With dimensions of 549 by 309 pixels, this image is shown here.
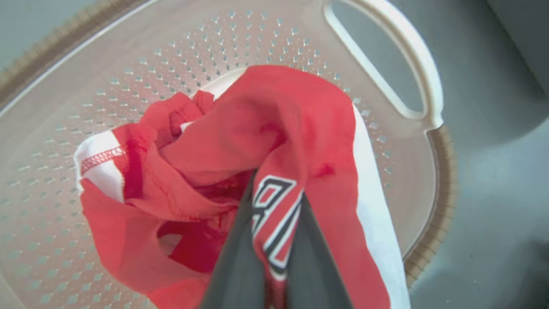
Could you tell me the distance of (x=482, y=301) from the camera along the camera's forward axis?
1.035 feet

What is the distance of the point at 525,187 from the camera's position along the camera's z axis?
32.2 cm

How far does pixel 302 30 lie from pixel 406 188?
138 millimetres

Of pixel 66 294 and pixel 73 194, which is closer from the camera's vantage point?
pixel 66 294

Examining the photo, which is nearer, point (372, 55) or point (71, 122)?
point (71, 122)

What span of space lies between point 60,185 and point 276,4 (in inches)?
9.50

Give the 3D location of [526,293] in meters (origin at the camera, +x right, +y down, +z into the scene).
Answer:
(0.368, 0.203, 0.321)

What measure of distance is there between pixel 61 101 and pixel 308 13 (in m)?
0.186

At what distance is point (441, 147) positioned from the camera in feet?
0.461

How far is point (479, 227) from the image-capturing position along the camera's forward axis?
1.036ft

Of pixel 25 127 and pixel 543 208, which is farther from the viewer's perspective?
pixel 543 208

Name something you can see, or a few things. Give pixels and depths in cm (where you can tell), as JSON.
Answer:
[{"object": "basket", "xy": [212, 37], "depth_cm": 20.4}, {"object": "clothing", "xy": [281, 114]}]

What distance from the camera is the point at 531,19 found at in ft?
0.809

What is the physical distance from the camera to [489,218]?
0.317 metres

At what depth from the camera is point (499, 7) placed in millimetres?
278

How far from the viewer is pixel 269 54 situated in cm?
22.3

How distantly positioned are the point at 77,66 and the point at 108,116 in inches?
2.74

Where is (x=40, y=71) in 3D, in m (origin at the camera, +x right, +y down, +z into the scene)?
(-0.140, -0.049, 0.137)
